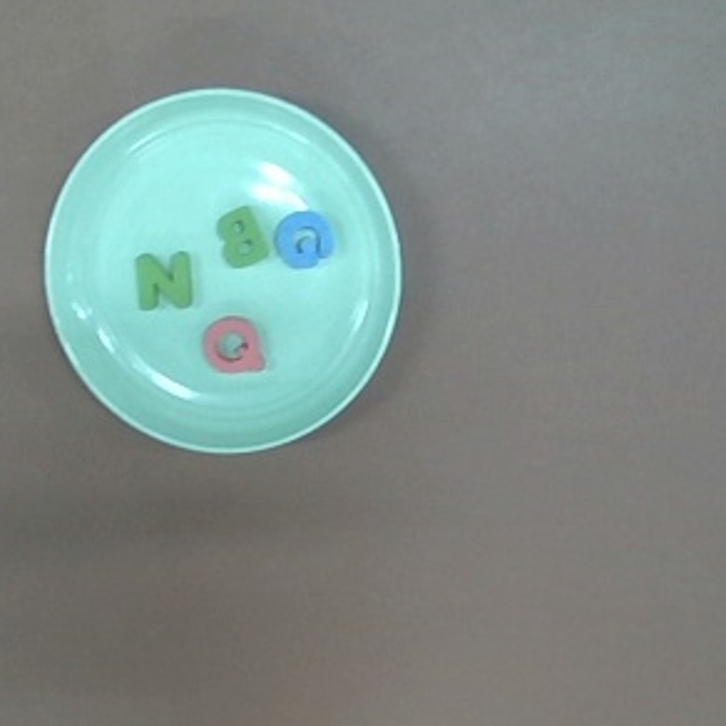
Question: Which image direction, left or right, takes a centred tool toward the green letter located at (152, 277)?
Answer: left

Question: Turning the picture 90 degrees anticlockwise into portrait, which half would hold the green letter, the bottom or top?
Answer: bottom

